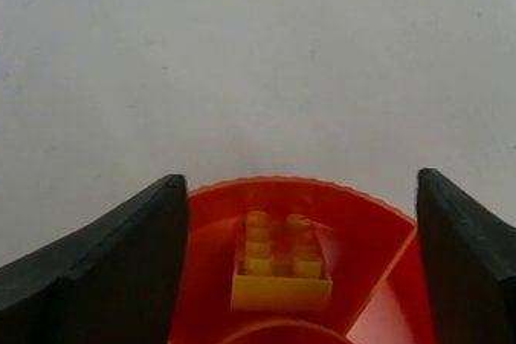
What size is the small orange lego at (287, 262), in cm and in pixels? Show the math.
Physical span ≈ 2.5 cm
Edge pixels: (236, 259), (326, 265)
Apparent span = sqrt((326 - 236)^2 + (265 - 259)^2) = 90 px
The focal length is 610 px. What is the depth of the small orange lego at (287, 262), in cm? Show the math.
Distance = focal length * physical span / apparent span = 610 * 2.5 / 90 = 16.9 cm
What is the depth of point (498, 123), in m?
0.314
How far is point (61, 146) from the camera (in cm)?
27.7
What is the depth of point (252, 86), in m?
0.300
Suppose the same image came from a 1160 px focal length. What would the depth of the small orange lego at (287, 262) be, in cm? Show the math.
Distance = focal length * physical span / apparent span = 1160 * 2.5 / 90 = 32.2 cm
